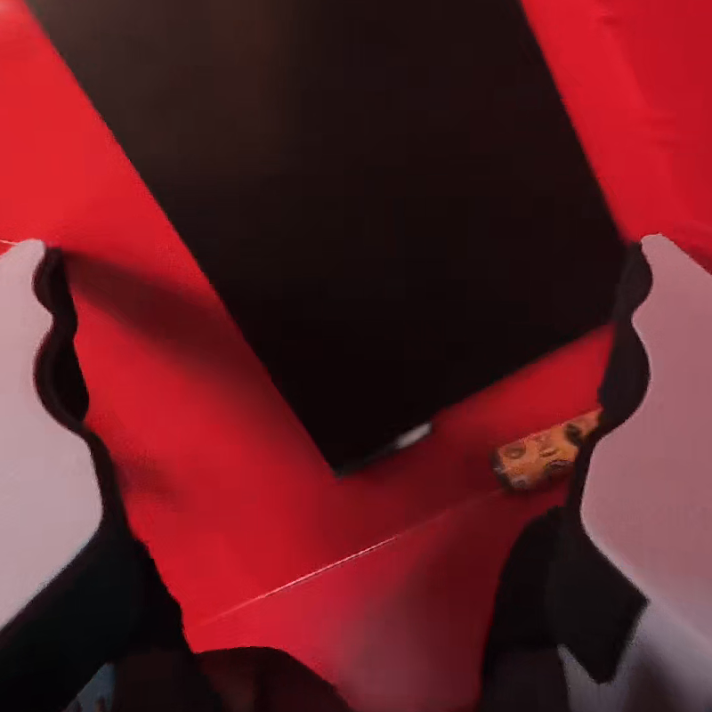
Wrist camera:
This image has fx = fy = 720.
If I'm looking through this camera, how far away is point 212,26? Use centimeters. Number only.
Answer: 11.8
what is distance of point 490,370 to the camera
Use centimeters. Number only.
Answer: 15.0
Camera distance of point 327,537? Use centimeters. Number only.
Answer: 17.0
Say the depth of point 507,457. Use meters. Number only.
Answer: 0.151
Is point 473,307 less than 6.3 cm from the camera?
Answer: no
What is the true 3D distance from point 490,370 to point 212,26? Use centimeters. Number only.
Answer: 8.6
